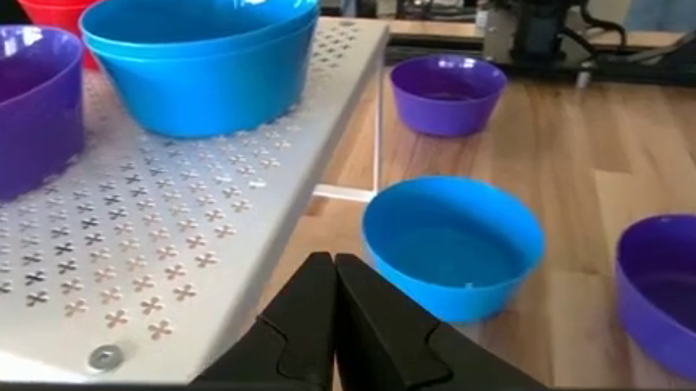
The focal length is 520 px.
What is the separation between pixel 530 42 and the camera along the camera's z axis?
658 millimetres

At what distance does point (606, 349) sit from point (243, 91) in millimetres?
278

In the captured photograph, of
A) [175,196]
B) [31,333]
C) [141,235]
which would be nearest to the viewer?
[31,333]

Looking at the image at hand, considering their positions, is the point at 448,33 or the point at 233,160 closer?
the point at 233,160

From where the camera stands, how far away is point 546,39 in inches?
25.68

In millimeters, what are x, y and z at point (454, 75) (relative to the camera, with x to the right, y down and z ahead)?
(119, -137, 608)

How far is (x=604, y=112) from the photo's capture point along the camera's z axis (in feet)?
1.96

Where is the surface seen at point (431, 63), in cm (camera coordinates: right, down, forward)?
(9.4, -15.0, 60.8)

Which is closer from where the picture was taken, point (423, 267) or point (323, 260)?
point (323, 260)

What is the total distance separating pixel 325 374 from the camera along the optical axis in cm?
6.1

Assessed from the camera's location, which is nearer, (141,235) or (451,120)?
(141,235)

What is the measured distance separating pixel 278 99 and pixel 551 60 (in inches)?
19.64

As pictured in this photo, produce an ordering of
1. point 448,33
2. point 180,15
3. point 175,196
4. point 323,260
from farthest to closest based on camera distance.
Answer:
point 448,33, point 180,15, point 175,196, point 323,260

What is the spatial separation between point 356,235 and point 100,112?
0.738 ft

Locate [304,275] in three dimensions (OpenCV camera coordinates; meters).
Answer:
(-0.008, 0.014, 0.092)

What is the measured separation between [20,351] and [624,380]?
32.5 centimetres

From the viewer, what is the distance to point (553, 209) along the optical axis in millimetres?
462

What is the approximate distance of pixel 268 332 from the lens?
0.07 m

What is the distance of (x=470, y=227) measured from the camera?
0.42m

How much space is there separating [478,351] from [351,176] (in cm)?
43.4

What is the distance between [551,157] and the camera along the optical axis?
52.4 centimetres

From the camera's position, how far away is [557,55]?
66.2 cm

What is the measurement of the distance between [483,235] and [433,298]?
0.10m
